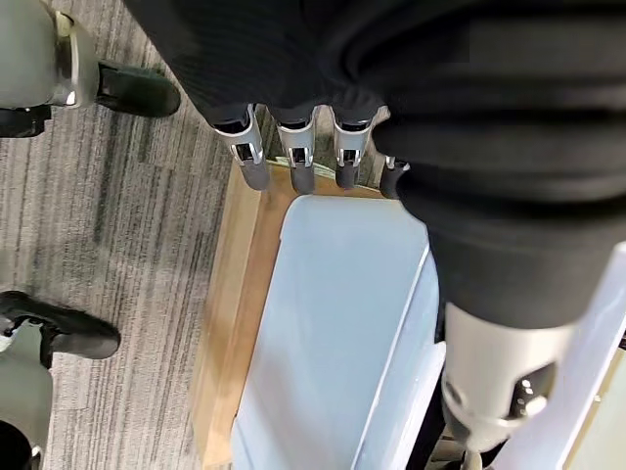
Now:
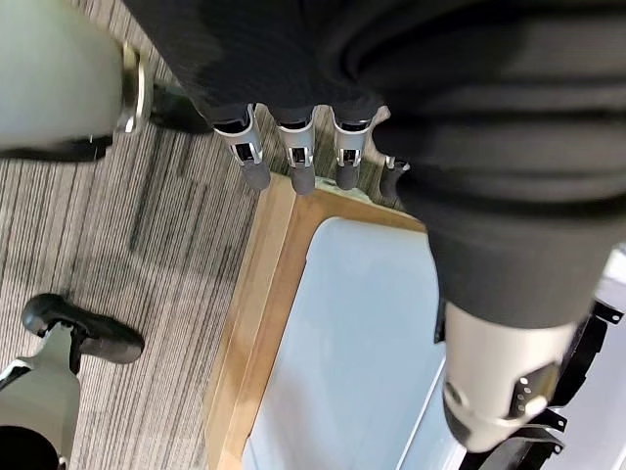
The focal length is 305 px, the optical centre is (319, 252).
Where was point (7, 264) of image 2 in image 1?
out of view
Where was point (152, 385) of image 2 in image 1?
[133, 377]
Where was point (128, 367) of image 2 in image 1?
[106, 361]
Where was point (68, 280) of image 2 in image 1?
[32, 276]
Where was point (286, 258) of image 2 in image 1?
[259, 239]
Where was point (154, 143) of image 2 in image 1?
[110, 128]
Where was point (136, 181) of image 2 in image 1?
[95, 169]
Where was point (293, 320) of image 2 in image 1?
[271, 300]
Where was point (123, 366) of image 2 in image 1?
[101, 361]
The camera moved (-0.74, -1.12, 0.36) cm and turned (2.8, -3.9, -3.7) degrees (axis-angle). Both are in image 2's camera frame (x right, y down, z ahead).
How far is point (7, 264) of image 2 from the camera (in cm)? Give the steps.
Same point in image 1: out of view, so can't triangulate
Depth ≈ 50.7 cm
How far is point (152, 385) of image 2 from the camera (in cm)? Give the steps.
Same point in image 1: (133, 377)
Lens distortion: small
Without the rotation = (133, 377) rotated by (-2.8, 3.9, 3.7) degrees = (149, 378)
Disparity in y = 378 − 385 = -7 px, too small to triangulate
Depth ≈ 62.7 cm
